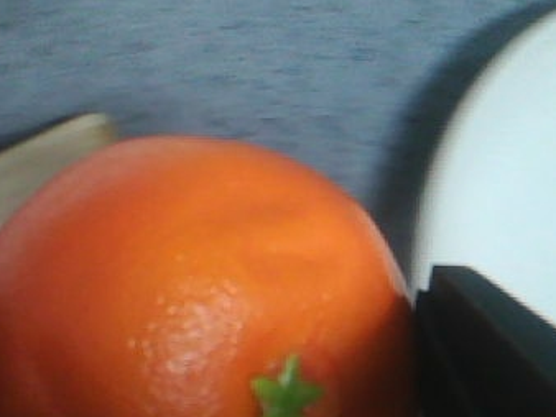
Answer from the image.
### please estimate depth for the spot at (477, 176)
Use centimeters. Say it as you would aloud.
Twenty-five centimetres.

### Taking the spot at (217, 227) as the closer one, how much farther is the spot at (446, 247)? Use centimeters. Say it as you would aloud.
Fourteen centimetres.

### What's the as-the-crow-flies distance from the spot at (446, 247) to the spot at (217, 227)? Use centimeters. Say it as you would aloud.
Sixteen centimetres.

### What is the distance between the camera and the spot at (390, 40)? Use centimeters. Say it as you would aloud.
Twenty-six centimetres.

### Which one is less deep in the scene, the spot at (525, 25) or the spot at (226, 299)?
The spot at (226, 299).

